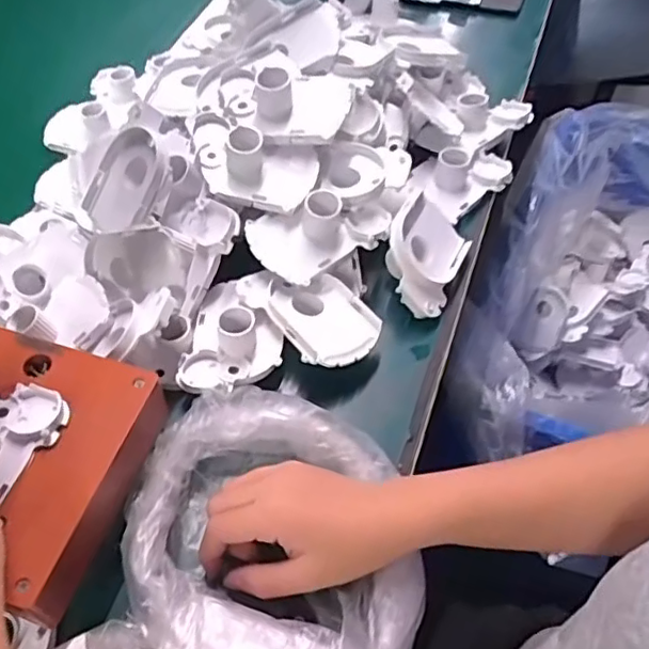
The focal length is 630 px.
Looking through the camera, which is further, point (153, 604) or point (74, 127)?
point (74, 127)

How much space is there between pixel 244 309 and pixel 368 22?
0.388m

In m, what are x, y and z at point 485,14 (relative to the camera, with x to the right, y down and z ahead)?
(0.175, -0.344, 0.785)

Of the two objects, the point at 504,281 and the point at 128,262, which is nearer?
the point at 128,262

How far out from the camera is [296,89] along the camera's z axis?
517 mm

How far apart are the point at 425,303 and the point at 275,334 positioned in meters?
0.115

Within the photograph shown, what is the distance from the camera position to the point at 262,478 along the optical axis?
36.5 cm

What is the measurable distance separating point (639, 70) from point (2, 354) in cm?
115.8

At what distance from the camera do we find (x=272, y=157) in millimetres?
497

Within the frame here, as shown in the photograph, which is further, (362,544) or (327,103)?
(327,103)

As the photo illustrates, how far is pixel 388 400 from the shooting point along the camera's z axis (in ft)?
1.468

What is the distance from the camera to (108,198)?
0.475 meters

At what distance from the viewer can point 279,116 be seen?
1.648 feet

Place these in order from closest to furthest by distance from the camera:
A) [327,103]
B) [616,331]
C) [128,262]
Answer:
[128,262] → [327,103] → [616,331]

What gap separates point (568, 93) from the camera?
3.990 feet

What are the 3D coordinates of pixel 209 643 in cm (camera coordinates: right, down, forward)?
(-5.8, 16.3, 30.1)

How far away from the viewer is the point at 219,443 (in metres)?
0.397

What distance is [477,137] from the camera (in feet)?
2.021

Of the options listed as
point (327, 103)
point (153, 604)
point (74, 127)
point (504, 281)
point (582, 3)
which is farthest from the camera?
point (582, 3)

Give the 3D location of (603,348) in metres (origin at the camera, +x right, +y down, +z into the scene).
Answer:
(0.360, 0.036, 0.877)

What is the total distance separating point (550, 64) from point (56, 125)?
2.877 ft

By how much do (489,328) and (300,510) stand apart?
1.274ft

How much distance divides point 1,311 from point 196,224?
16.4cm
